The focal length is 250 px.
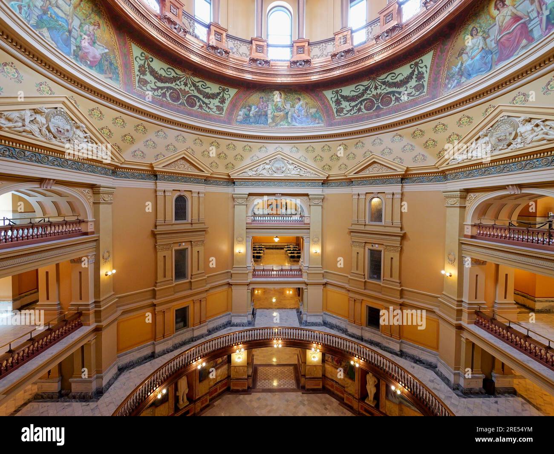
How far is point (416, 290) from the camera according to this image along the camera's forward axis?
12.6 metres

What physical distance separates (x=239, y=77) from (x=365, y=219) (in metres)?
11.0

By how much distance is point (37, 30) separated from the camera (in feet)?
25.9

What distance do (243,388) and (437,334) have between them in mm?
10690

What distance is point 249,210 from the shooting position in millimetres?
15820

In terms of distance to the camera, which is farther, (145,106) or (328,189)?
(328,189)

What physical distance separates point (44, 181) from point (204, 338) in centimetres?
1072

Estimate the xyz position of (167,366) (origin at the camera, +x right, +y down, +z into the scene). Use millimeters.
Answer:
(-5085, 6483, 11438)

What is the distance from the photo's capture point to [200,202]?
1413 cm

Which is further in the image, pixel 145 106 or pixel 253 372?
pixel 253 372

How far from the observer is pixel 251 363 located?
49.7ft

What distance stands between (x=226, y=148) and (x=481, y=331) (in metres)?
15.5

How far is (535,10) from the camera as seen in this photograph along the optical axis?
7992mm

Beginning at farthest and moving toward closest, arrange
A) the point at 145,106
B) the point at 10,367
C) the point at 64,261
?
1. the point at 145,106
2. the point at 64,261
3. the point at 10,367

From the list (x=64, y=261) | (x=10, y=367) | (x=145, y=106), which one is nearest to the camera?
(x=10, y=367)

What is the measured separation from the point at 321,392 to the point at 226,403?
5345 millimetres

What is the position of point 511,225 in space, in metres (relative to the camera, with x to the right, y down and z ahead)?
(10.19, -0.06, 10.70)

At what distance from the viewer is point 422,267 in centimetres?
1248

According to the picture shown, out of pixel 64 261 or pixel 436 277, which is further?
pixel 436 277

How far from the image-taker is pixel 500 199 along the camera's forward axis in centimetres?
1015

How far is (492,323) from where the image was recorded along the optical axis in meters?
9.91

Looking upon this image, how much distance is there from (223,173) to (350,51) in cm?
990

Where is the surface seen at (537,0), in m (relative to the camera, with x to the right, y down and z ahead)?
(8.41, -7.32, 7.95)
